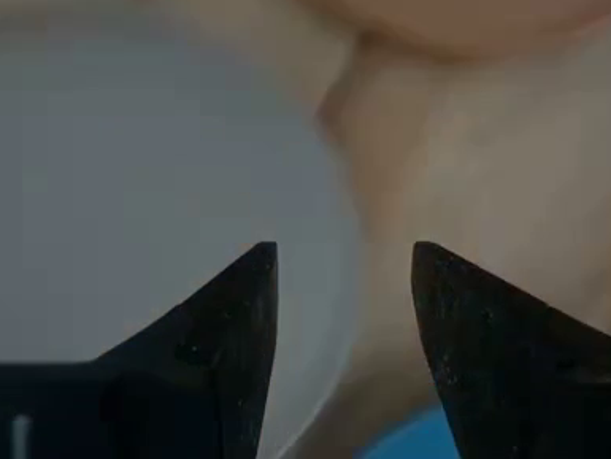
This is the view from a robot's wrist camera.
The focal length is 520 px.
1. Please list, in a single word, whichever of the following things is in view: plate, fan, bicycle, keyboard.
Plate
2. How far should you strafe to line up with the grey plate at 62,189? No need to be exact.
96 millimeters left
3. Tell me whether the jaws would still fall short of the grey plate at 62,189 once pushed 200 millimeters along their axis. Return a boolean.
False
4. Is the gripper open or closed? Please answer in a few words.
The gripper is open.
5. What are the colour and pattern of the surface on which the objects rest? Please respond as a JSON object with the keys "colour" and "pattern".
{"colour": "brown and tan", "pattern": "blurred, uneven patches"}
